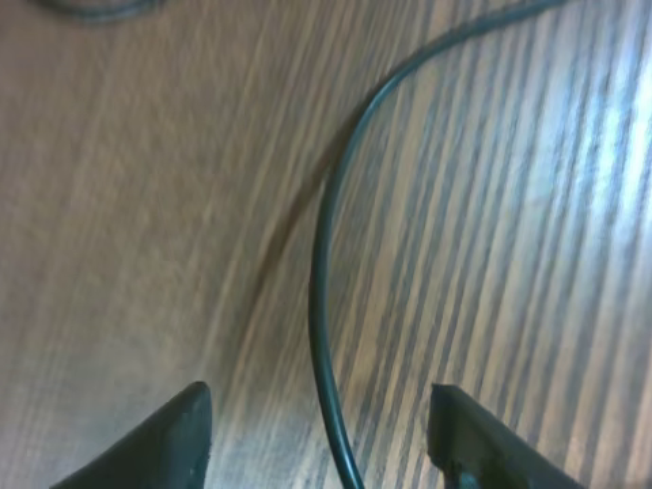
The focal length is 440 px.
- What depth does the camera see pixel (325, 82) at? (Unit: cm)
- 11.6 centimetres
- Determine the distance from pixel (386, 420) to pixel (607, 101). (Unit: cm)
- 10.2 centimetres
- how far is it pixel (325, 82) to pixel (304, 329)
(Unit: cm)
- 6.5 centimetres
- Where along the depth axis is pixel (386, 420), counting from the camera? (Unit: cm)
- 11.4 centimetres
